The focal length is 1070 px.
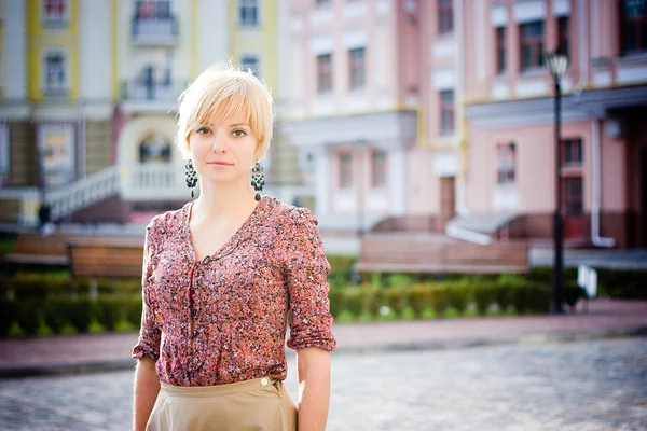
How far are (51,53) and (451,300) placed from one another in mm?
31508

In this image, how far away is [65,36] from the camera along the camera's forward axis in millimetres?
42031

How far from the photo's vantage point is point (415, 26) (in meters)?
35.7

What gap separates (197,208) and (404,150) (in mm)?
32788

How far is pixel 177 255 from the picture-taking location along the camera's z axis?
9.14ft

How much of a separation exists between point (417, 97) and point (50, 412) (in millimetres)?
28782

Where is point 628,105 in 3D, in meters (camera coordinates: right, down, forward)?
(7.89, -2.86, 27.61)

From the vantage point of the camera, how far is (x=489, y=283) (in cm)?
1438

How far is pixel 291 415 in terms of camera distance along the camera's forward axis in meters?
2.76

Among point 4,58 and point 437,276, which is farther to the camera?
point 4,58

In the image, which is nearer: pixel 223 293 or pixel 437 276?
pixel 223 293

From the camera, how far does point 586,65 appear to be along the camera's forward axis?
29.0 m

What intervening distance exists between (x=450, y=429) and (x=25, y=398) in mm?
3508

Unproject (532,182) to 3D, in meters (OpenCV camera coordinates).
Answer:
(5.96, -0.94, 30.42)

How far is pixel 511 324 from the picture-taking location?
12.8 metres

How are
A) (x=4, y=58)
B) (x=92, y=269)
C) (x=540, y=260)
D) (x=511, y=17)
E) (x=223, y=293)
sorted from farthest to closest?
(x=4, y=58) > (x=511, y=17) > (x=540, y=260) > (x=92, y=269) > (x=223, y=293)

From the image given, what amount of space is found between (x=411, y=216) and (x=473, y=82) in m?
5.14

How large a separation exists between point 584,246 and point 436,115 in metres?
8.87

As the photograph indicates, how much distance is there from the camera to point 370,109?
36.0 metres

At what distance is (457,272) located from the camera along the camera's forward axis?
1667cm

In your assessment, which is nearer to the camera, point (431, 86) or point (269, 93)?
point (269, 93)

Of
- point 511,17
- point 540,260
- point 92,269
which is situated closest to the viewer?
point 92,269

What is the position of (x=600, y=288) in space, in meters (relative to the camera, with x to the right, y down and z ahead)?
(4.39, 1.15, 16.91)
